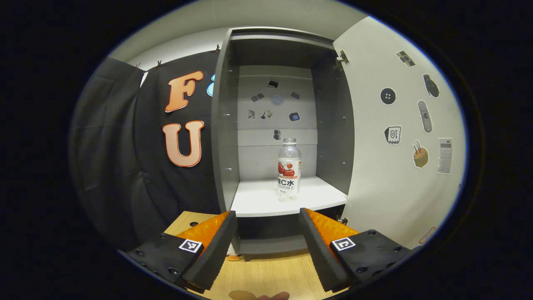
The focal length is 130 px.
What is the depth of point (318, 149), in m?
0.576
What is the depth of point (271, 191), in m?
0.442
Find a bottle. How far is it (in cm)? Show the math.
Location: (289, 155)
Edges: (277, 169), (300, 170)
Span in the image = √((300 - 277)² + (170 - 169)²) = 23 px
True span ≈ 6.2 cm
Depth = focal length · true span / span in the image = 130 · 6.2 / 23 = 35.0 cm
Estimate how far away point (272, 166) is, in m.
0.583
